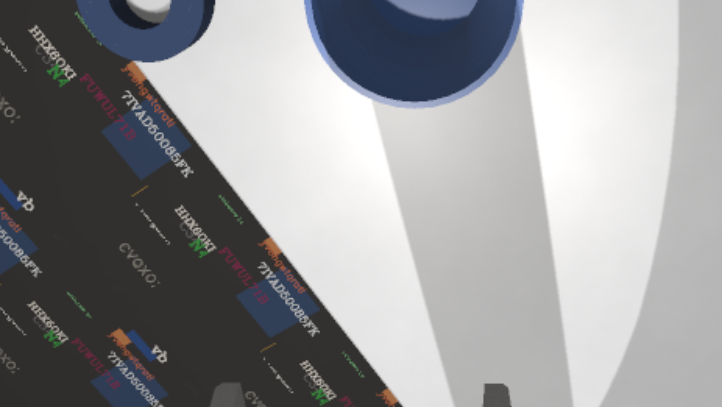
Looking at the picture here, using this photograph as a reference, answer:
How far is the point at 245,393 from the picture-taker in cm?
154.7

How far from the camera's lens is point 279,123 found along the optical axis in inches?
17.53

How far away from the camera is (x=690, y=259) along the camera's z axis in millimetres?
443

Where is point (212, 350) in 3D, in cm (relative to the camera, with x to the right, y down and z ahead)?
(-27.6, 27.4, 151.7)

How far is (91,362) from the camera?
156.5cm

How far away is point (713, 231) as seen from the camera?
435mm

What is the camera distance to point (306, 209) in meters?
0.463

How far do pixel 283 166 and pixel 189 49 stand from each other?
3.15 inches

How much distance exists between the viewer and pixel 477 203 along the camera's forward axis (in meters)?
0.447

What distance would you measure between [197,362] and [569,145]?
4.030 feet

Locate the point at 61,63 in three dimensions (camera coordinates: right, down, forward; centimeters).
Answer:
(-48.4, -22.7, 133.7)

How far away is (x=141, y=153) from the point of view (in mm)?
1380

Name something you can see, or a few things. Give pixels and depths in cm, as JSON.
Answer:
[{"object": "cup", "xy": [414, 11], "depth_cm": 40.8}]
